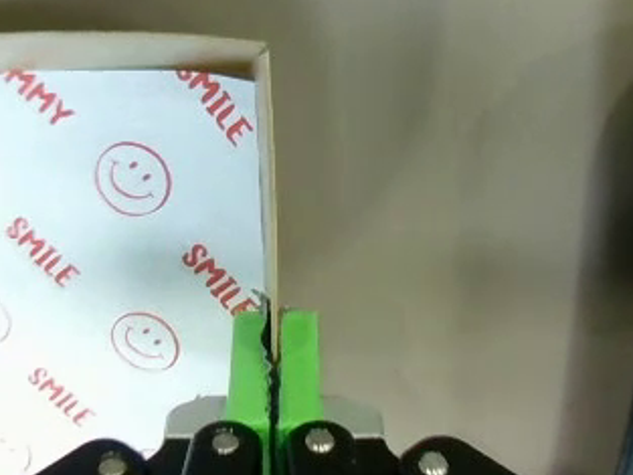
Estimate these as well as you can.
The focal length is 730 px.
<question>Please tell me the depth of the spot at pixel (x=102, y=409) as seen from the camera. Give it in cm.</question>
<answer>18.3 centimetres</answer>
<question>Is it more than 33 centimetres from the camera to the spot at pixel (x=589, y=51)?</question>
<answer>Nope</answer>
<question>Estimate, in the real 3D scene, the distance from the spot at pixel (x=439, y=61) to the spot at pixel (x=187, y=296). Give it in cm.</question>
<answer>8.0 centimetres</answer>
<question>Who's closer to the camera, the spot at pixel (x=187, y=296) or the spot at pixel (x=100, y=39)?</question>
<answer>The spot at pixel (x=100, y=39)</answer>
<question>Depth estimate for the spot at pixel (x=439, y=61), please. Give it in cm.</question>
<answer>15.1 centimetres</answer>
